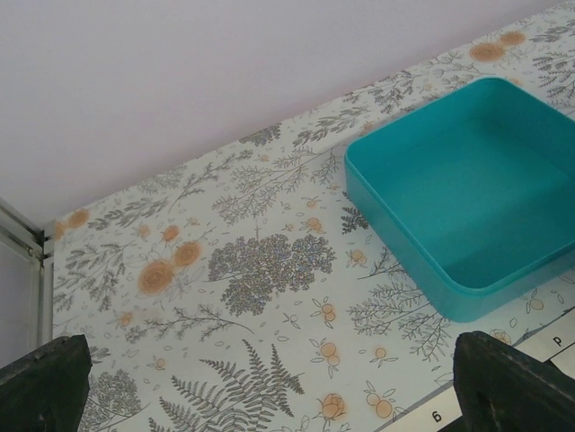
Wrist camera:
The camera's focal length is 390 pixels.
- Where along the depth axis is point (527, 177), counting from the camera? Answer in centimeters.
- Maybe 39.3 cm.
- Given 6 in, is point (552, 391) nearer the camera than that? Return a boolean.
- True
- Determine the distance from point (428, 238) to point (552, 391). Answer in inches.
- Roughly 12.7 in in a straight line.
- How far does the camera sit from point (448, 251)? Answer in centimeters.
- 36.5 cm.
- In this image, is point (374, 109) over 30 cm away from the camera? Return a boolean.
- True
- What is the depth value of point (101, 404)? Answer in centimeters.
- Point (101, 404) sits about 34.1 cm away.
